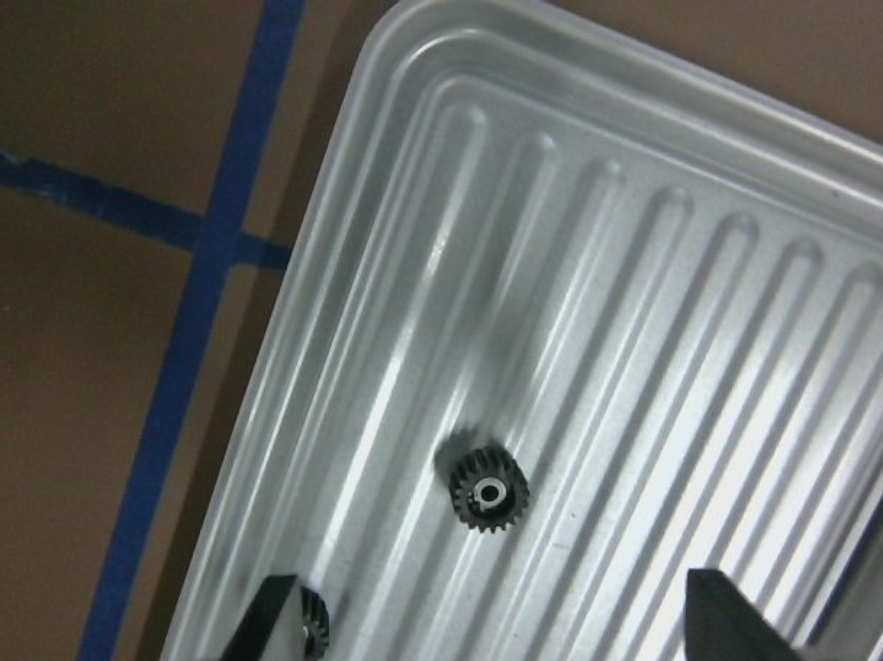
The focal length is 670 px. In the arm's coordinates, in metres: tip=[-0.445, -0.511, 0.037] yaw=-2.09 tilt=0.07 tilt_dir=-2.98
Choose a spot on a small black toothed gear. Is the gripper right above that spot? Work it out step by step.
Small black toothed gear: pixel (489, 492)
Spot straight below the gripper: (475, 527)
Offset right in the picture: about 0.003 m
Offset up in the picture: about 0.015 m
Picture right, in the arm's axes = (cos(yaw), sin(yaw)) = (cos(-2.09), sin(-2.09)) = (-0.496, -0.868)
Picture up, in the arm's axes = (-sin(yaw), cos(yaw)) = (0.868, -0.496)
Move = offset right * picture right + offset up * picture up = 0.003 * (-0.496, -0.868) + 0.015 * (0.868, -0.496) = (0.012, -0.010) m
Target = tip + move = (-0.445, -0.511) + (0.012, -0.010) = (-0.433, -0.521) m
Length of the move = sqrt(0.012^2 + (-0.010)^2) = 0.016 m
Lined up (within 0.02 m)? 0.016 < 0.02, so yes
